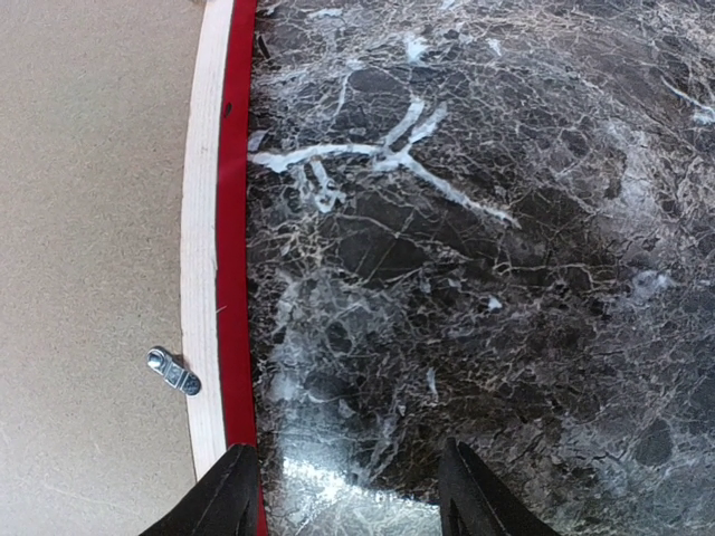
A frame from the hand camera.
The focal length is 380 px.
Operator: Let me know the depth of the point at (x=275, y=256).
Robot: 0.137 m.
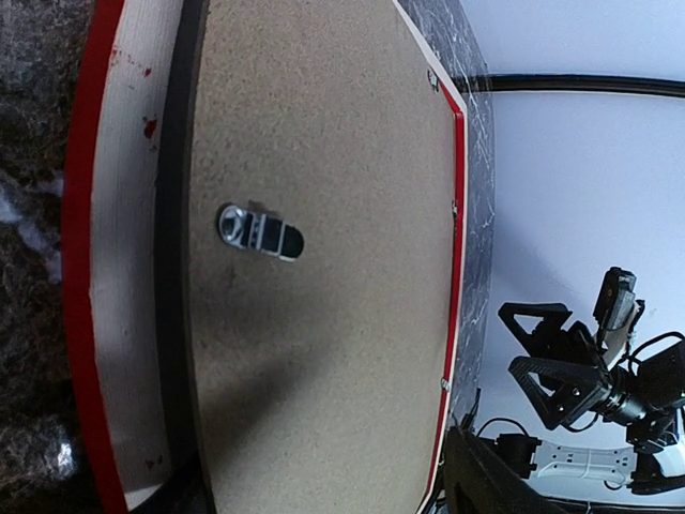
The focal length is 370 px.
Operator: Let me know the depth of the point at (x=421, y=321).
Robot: 0.254 m.
